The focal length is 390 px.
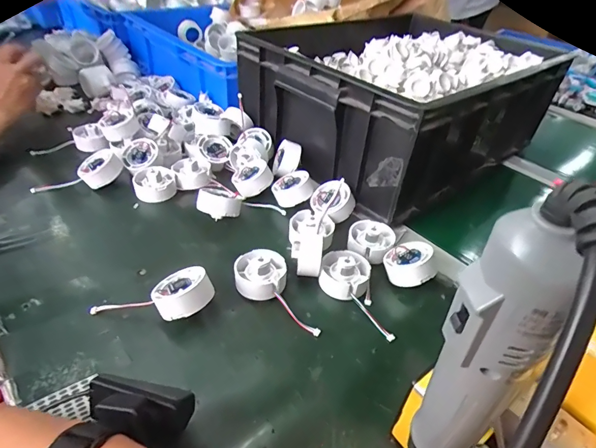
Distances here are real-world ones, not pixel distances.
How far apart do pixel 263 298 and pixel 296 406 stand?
118 millimetres

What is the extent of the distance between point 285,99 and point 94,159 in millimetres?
285

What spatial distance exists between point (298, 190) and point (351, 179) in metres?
0.075

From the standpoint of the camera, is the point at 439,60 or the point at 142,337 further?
the point at 439,60

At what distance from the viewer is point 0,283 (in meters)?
0.415

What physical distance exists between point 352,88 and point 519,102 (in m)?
0.300

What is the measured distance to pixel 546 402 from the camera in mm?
87

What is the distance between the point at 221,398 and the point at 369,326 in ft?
0.499

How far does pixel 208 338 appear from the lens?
0.363 m

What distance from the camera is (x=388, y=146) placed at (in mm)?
461

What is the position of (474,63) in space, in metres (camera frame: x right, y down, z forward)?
(0.294, -0.266, 0.647)

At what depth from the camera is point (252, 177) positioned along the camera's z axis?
0.539 meters

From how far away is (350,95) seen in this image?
47.7 centimetres

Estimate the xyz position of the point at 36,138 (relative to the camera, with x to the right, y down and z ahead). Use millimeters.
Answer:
(-412, -135, 613)

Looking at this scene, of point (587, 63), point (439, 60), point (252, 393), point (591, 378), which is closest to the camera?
point (591, 378)

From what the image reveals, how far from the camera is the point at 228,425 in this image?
30.0cm

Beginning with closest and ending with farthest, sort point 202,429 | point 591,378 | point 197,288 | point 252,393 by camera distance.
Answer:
point 591,378, point 202,429, point 252,393, point 197,288

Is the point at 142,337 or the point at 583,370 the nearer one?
the point at 583,370

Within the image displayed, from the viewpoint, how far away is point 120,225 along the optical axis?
0.504 m

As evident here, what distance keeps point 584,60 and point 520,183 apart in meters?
1.373

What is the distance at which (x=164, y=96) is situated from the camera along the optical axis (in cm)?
74.3

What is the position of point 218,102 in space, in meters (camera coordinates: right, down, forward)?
(-0.140, -0.214, 0.686)

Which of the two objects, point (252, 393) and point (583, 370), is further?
point (252, 393)
